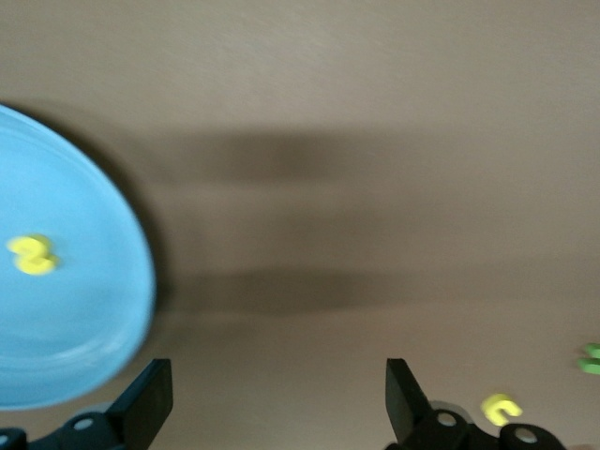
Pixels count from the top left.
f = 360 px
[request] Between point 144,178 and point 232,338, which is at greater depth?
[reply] Point 232,338
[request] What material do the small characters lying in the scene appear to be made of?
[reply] They appear to be made of plastic or foam.
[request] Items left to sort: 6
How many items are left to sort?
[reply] There are 6 items left to sort.
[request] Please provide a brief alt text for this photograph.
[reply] A robotic gripper is positioned above a plain surface holding a blue plate and small yellow and green characters.
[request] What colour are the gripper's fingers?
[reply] Black
